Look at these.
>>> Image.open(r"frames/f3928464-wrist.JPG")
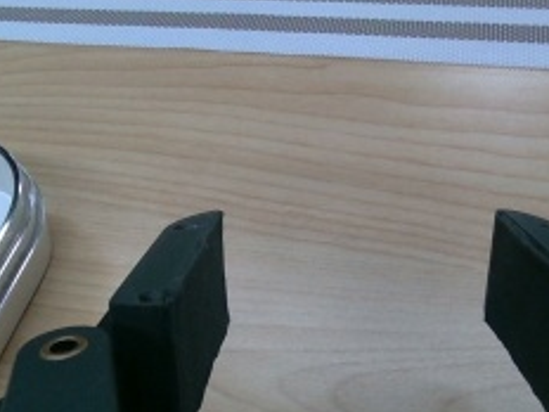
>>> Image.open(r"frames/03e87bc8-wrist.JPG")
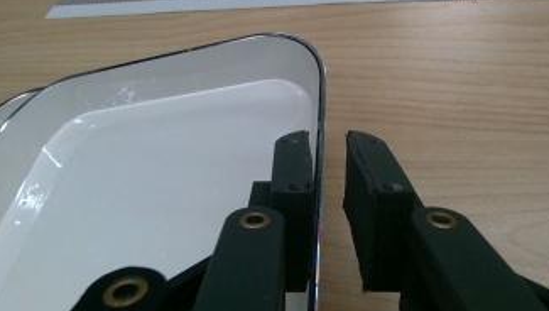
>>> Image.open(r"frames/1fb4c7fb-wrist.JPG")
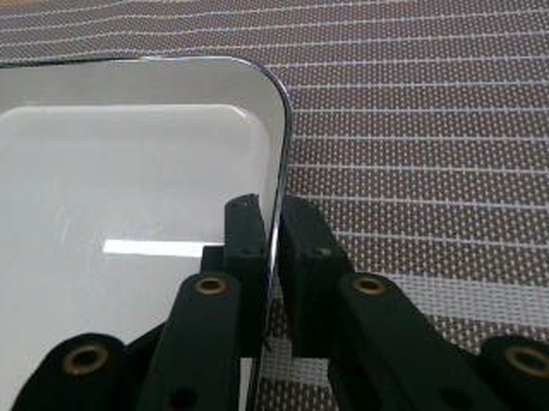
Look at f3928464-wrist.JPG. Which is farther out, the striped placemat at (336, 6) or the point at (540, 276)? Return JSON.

{"result": "striped placemat at (336, 6)"}

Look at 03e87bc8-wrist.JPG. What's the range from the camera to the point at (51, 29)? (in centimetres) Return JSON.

{"result_cm": 26.6}

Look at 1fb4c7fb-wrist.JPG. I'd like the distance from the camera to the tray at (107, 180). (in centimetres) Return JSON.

{"result_cm": 13.5}

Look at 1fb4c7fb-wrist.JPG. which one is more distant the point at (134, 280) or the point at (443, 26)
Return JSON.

{"result": "point at (443, 26)"}

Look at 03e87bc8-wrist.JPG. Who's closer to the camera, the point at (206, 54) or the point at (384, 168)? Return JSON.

{"result": "point at (384, 168)"}

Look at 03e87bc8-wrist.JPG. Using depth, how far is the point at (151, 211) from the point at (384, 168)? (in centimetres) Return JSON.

{"result_cm": 10.3}

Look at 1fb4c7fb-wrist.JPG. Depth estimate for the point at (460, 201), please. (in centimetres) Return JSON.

{"result_cm": 12.3}

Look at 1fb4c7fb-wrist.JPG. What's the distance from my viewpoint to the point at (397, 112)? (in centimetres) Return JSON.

{"result_cm": 14.1}

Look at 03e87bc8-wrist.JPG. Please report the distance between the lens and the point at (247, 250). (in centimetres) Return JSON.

{"result_cm": 6.2}

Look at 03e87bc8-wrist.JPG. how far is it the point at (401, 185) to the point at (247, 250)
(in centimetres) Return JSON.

{"result_cm": 3.6}

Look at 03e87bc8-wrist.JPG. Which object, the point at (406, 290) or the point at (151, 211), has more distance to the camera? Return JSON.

{"result": "point at (151, 211)"}

